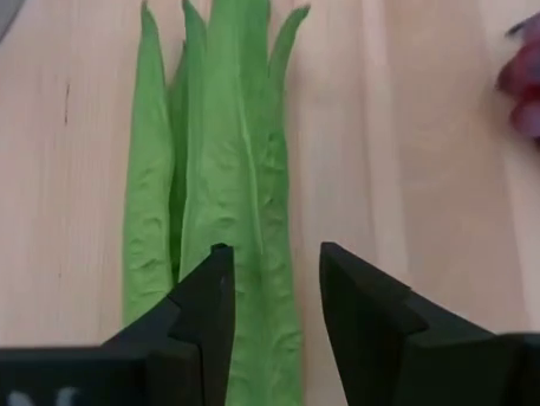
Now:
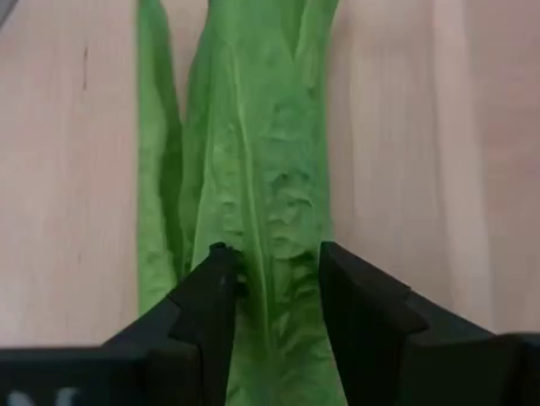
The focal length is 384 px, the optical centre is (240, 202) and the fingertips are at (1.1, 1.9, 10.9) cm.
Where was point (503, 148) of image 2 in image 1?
[418, 180]
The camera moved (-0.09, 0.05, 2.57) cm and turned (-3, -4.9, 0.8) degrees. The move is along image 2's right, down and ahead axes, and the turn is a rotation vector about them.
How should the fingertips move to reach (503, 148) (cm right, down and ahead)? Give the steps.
Same point in image 1: (418, 180)
Lens distortion: small
Without the rotation = (418, 180) rotated by (3, 4.9, -0.8) degrees = (460, 155)
Parallax in x = 460 − 503 = -43 px
Pixels from centre = 460 − 240 = 220 px
Depth = (focal length × move right − pixels from centre × move ahead) ÷ parallax = (384 × (-0.09) − 220 × 2.57) ÷ (-43) = (-34.56 − 565.4) ÷ (-43) = -599.96 ÷ (-43) = 14.0 cm
Right of the camera = (x − centre x) × depth ÷ focal length = (503 − 240) × 14.0 ÷ 384 = 9.6 cm
Down from the camera = (y − centre y) × depth ÷ focal length = (148 − 202) × 14.0 ÷ 384 = -2.0 cm
From the fingertips = (right, down, depth) − fingertips = (9.6, -2.0, 14.0) − (1.1, 1.9, 10.9) = (8.5, -3.9, 3.1) cm
Between the fingers? no
